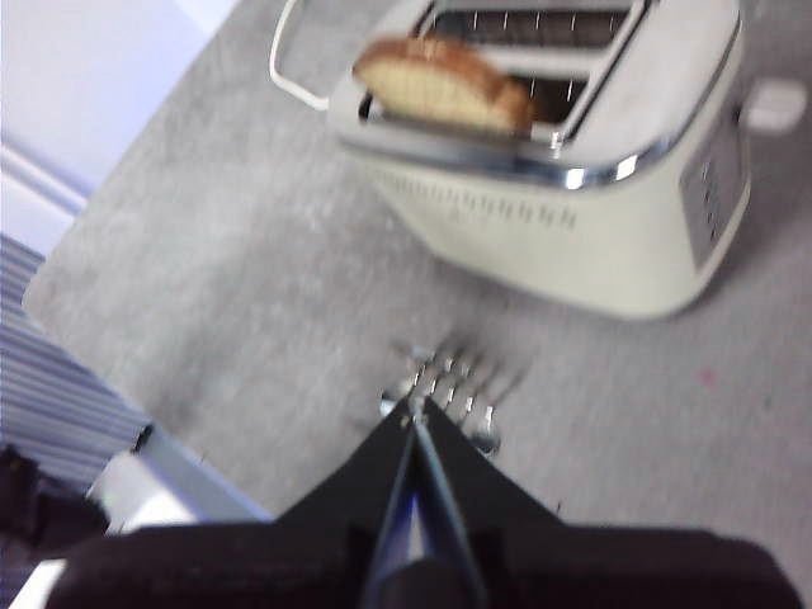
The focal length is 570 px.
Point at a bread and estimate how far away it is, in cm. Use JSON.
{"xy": [426, 79], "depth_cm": 31.6}
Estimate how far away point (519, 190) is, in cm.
31.0
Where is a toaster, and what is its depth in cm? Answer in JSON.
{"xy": [607, 209], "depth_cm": 29.5}
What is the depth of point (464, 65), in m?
0.297
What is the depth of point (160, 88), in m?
1.444
